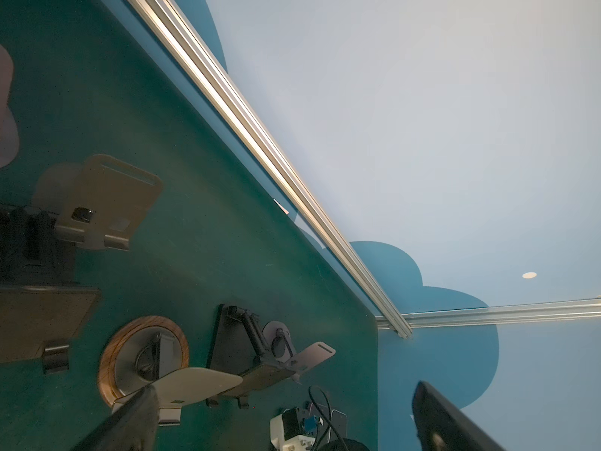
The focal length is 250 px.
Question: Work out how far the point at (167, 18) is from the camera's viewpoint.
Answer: 0.296 meters or so.

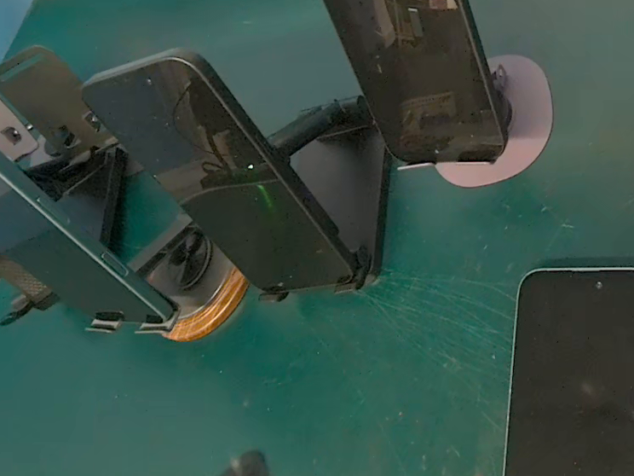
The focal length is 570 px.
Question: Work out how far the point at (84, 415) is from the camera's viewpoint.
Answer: 0.473 meters or so.

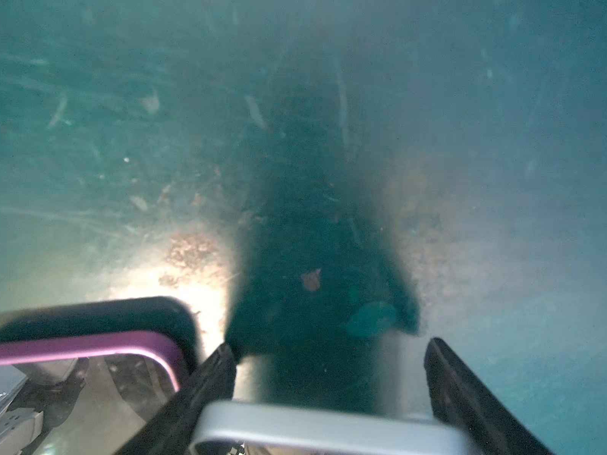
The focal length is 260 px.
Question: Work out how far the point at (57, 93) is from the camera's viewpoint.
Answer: 0.069 meters or so.

